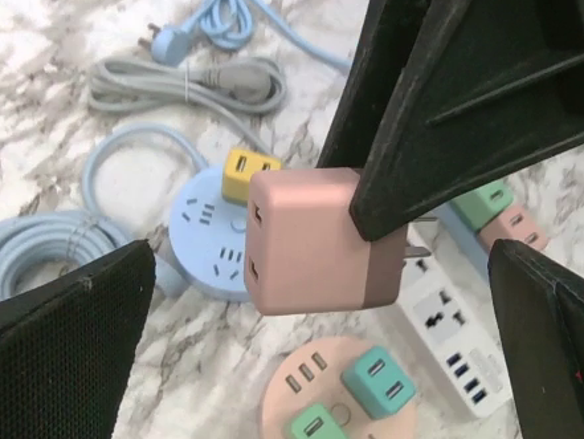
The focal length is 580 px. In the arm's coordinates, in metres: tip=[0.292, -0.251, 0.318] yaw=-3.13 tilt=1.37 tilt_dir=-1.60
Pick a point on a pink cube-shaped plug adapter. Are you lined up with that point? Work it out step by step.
Pink cube-shaped plug adapter: at (306, 240)
Where the gripper would land if lowered vertically: (309, 280)
Error right in the image: about -0.002 m
Error up in the image: about 0.009 m
Image right, in the arm's axes = (cos(yaw), sin(yaw)) = (cos(-3.13), sin(-3.13)) = (-1.000, -0.012)
Image up, in the arm's axes = (-sin(yaw), cos(yaw)) = (0.012, -1.000)
Move = error right * image right + error up * image up = -0.002 * (-1.000, -0.012) + 0.009 * (0.012, -1.000) = (0.002, -0.009) m
New position = tip + move = (0.292, -0.251) + (0.002, -0.009) = (0.294, -0.260) m
Length of the move = sqrt(0.002^2 + (-0.009)^2) = 0.009 m
Lined up (within 0.02 m)? 0.009 < 0.02, so yes
